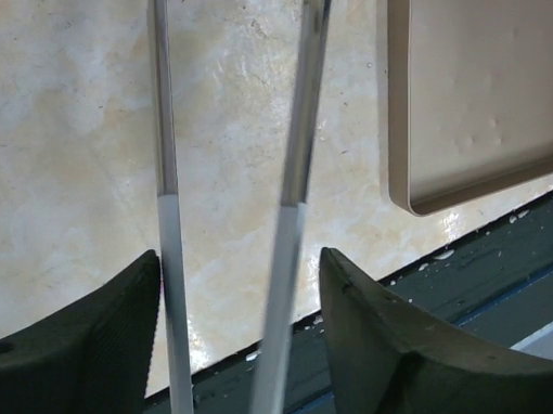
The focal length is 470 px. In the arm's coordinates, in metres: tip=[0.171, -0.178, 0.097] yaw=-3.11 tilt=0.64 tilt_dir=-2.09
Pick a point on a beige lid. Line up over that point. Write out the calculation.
Beige lid: at (541, 26)
Spot straight below the gripper: (177, 185)
Error right in the image: about 0.218 m
Error up in the image: about 0.074 m
Image right, in the arm's axes = (cos(yaw), sin(yaw)) = (cos(-3.11), sin(-3.11)) = (-1.000, -0.032)
Image up, in the arm's axes = (-sin(yaw), cos(yaw)) = (0.032, -1.000)
Move = error right * image right + error up * image up = 0.218 * (-1.000, -0.032) + 0.074 * (0.032, -1.000) = (-0.216, -0.081) m
Target = tip + move = (0.171, -0.178) + (-0.216, -0.081) = (-0.045, -0.259) m
Distance to move = sqrt((-0.216)^2 + (-0.081)^2) = 0.231 m
Lined up to begin with (within 0.02 m)? 0.231 >= 0.02, so no
